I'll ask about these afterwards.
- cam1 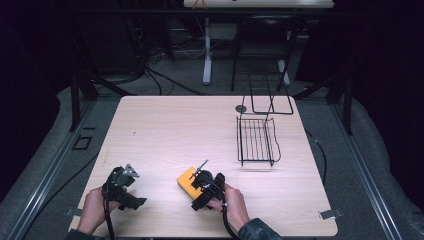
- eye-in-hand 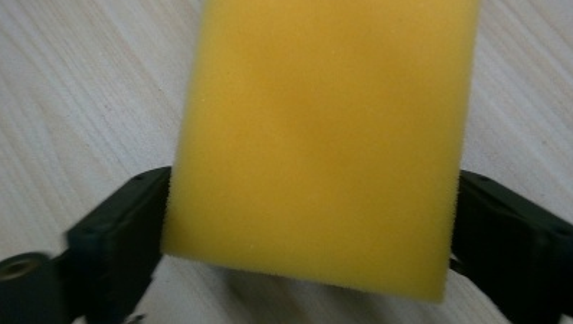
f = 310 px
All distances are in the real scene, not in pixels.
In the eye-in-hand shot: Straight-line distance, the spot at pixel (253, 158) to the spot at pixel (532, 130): 10 centimetres.
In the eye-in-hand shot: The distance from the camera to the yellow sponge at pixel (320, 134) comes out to 7 centimetres.
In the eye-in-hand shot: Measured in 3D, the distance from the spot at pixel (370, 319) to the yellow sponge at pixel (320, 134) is 7 centimetres.
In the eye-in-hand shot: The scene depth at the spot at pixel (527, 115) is 11 centimetres.
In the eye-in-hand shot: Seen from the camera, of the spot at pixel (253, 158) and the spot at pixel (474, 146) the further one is the spot at pixel (474, 146).
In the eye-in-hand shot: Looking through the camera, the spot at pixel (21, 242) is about 11 centimetres away.
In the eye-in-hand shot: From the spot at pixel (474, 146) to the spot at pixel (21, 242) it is 17 centimetres.
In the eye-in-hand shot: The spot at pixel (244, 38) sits 8 centimetres from the camera.
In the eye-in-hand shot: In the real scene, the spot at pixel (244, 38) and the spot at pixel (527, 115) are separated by 10 centimetres, point to point.
